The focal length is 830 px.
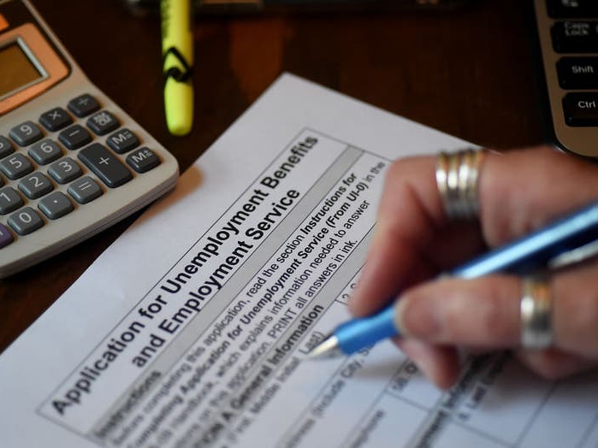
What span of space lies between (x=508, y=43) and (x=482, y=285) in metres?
0.28

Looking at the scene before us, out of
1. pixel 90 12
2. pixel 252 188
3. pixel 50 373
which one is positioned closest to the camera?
pixel 50 373

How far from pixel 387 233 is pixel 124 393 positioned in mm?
147

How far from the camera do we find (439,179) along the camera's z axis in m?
0.38

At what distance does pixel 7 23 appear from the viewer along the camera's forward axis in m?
0.52

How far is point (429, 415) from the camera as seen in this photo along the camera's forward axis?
15.3 inches

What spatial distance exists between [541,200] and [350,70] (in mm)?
216

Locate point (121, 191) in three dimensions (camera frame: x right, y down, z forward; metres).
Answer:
(-0.10, -0.02, 0.46)

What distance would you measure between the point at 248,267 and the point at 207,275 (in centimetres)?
2

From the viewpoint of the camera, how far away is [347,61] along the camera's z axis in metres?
0.55

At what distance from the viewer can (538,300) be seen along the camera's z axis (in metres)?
0.32

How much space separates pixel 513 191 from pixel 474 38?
0.74ft

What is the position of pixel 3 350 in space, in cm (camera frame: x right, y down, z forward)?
(-15, 6, 41)

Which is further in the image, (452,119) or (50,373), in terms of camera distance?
(452,119)

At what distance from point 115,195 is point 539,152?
0.23m

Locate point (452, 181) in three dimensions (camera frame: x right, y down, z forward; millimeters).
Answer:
(70, -19, 378)

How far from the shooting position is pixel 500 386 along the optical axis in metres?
0.40

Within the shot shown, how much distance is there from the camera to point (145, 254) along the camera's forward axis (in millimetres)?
451

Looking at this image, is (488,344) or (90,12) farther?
(90,12)

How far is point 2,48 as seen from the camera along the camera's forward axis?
51cm

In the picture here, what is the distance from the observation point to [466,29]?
0.57 meters

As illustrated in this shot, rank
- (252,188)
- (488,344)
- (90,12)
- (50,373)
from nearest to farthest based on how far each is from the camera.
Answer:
(488,344), (50,373), (252,188), (90,12)

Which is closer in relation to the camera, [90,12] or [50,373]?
[50,373]
